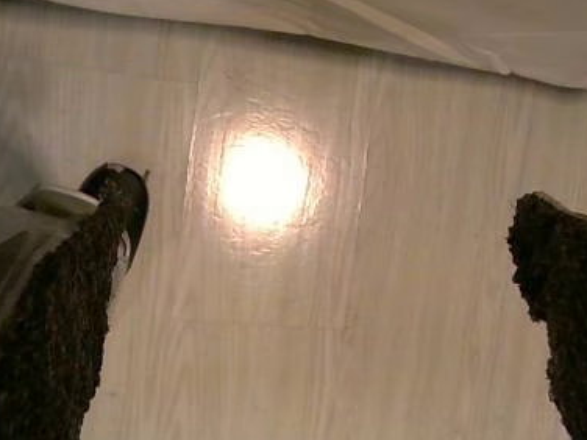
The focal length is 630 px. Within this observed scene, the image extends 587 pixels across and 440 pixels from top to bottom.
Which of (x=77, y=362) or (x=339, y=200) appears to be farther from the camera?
(x=339, y=200)

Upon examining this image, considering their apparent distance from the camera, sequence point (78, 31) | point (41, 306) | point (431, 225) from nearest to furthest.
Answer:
point (41, 306) → point (78, 31) → point (431, 225)

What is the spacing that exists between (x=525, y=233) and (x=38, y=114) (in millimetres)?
573

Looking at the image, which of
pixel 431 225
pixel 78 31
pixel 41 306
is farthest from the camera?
pixel 431 225

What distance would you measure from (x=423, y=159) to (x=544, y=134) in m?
0.151

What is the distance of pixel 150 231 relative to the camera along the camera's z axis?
0.638m

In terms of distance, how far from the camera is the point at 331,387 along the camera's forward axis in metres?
0.718

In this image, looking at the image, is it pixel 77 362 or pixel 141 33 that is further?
pixel 141 33

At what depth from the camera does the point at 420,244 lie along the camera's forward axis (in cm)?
71.4

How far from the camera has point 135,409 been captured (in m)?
0.667

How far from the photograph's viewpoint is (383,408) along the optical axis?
2.417ft

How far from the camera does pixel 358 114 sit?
66.9cm

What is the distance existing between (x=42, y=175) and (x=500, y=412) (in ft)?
1.927

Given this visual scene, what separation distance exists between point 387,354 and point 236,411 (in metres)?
0.181

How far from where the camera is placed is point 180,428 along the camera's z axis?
683 millimetres

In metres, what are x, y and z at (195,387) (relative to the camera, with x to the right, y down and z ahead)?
(-0.106, 0.179, 0.679)

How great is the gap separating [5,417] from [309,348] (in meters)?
0.651

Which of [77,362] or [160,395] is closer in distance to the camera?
[77,362]

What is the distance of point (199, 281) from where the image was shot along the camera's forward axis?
25.97 inches

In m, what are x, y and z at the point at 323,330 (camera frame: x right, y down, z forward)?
(0.032, 0.121, 0.703)

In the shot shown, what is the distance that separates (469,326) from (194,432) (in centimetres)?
33.3

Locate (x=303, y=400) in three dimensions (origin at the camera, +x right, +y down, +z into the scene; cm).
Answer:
(1.0, 19.9, 71.2)

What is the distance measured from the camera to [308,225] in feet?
2.224
